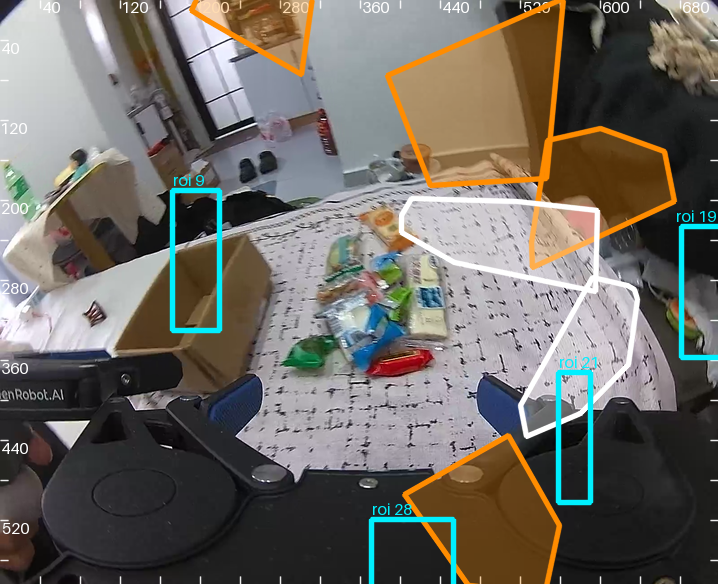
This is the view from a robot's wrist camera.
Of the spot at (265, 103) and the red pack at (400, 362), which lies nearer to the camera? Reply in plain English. That would be the red pack at (400, 362).
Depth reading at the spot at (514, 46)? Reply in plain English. Around 32.1 centimetres.
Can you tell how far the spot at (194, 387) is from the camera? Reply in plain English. Its depth is about 33.9 centimetres.
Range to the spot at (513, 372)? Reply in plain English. The camera is 28.8 centimetres from the spot at (513, 372).
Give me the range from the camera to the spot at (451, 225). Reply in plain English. It's roughly 45.5 centimetres from the lens.
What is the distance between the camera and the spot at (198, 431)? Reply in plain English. About 6.7 centimetres from the camera.
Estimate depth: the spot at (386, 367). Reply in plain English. Maybe 32.0 centimetres.
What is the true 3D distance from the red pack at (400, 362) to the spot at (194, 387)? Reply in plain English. My estimate is 23.6 centimetres.
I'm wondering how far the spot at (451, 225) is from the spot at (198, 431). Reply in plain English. Just about 43.8 centimetres.
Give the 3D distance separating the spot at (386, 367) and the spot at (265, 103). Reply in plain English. The distance is about 255.0 centimetres.
